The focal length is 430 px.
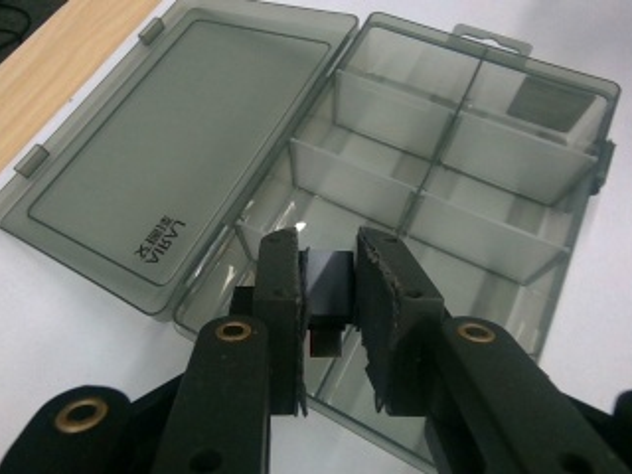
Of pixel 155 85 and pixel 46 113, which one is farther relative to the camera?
pixel 46 113

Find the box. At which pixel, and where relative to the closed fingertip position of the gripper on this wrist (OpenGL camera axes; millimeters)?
(504, 157), offset (89, 47, -101)

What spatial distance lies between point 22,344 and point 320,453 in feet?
0.503

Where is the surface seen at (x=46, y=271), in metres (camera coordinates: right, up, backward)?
(-0.143, -0.018, -0.218)

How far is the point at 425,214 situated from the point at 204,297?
0.112m

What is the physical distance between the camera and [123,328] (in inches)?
8.09

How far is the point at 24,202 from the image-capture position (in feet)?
0.739

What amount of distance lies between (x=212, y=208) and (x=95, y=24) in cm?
20.8

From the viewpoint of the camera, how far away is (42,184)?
23.1cm

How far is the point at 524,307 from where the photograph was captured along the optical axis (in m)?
0.210

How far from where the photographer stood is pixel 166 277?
194 mm

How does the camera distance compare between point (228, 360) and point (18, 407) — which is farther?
point (18, 407)

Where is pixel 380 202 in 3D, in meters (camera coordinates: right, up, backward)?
(0.031, 0.017, -0.209)

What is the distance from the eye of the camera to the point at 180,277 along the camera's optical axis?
0.193m

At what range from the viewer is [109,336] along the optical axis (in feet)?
0.669

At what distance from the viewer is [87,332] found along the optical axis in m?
0.205

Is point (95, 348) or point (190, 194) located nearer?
point (95, 348)

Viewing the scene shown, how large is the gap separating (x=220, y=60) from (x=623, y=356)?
272 mm
